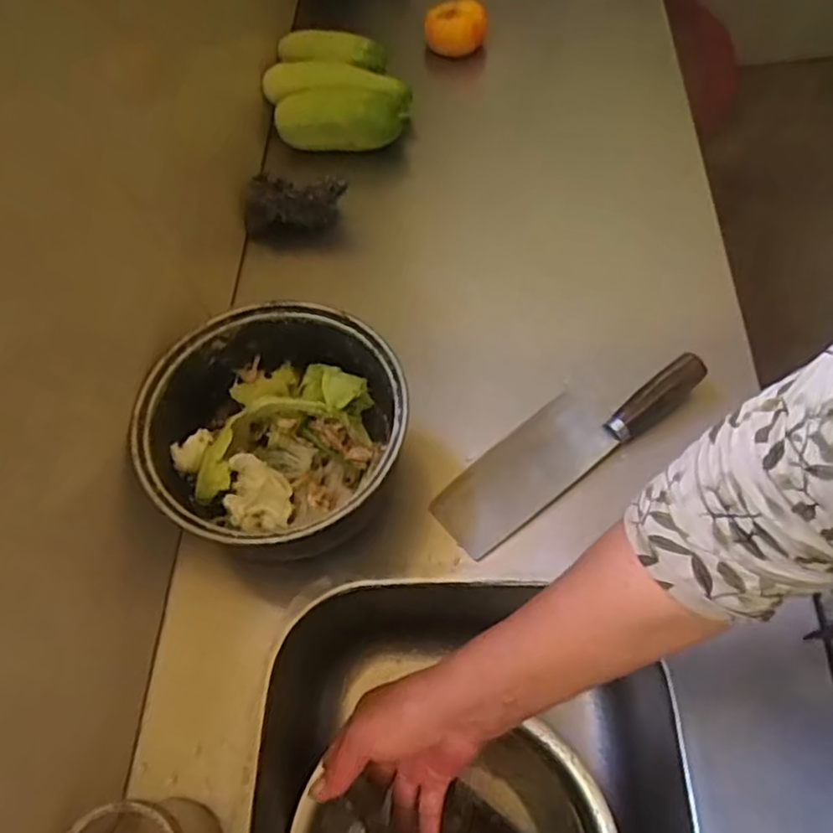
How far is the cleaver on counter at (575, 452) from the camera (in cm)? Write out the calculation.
Edge pixels: (450, 536), (687, 352)
Physical size ≈ 26.3 cm
Apparent size = √((687 - 450)² + (536 - 352)²) = 300 px
Focal length ≈ 670 px
Distance = focal length × physical size / apparent size = 670 × 26.3 / 300 = 58.7 cm
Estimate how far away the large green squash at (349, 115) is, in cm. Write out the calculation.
Edge pixels: (273, 118), (409, 121)
Physical size ≈ 15.7 cm
Apparent size = √((409 - 273)² + (121 - 118)²) = 136 px
Distance = focal length × physical size / apparent size = 670 × 15.7 / 136 = 77.3 cm
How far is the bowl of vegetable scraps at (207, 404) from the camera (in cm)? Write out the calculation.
Edge pixels: (127, 428), (407, 426)
Physical size ≈ 23.4 cm
Apparent size = √((407 - 127)² + (428 - 426)²) = 280 px
Distance = focal length × physical size / apparent size = 670 × 23.4 / 280 = 56.0 cm
